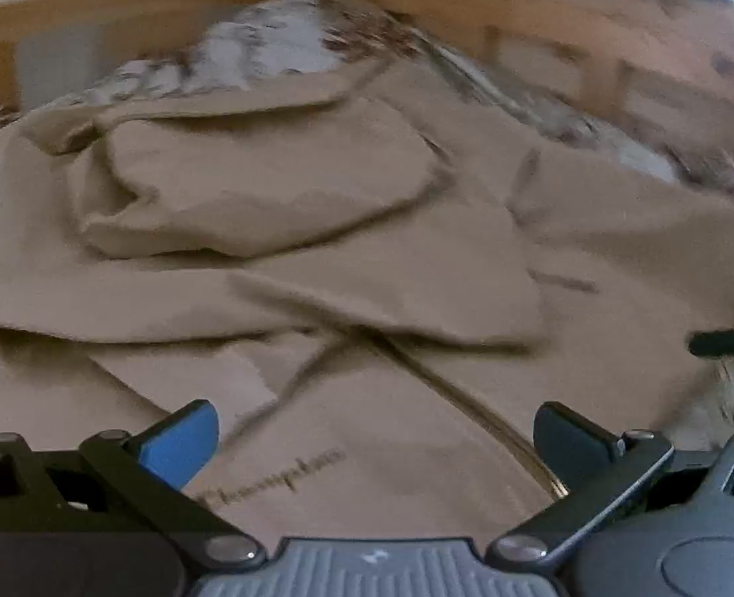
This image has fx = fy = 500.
<question>Give me the range from the camera to pixel [206, 154]. Measure in cm. Leave out the unit.</question>
<answer>34.8</answer>
<question>Pixel [206, 154] and pixel [466, 420]: distance? Measure in cm. Leave out the unit.</question>
<answer>26.3</answer>
<question>Let me know the depth of pixel [466, 420]. Measure in cm. Leave out the unit.</question>
<answer>24.3</answer>
<question>Distance from camera: which is greater, pixel [509, 491] or pixel [135, 260]?</question>
<answer>pixel [135, 260]</answer>
<question>What distance is pixel [633, 352] from the camera at? Measure in cm. Leave out the unit.</question>
<answer>28.7</answer>
<question>For this photo, is pixel [110, 329] or pixel [5, 185] closer to the camera?</question>
<answer>pixel [110, 329]</answer>
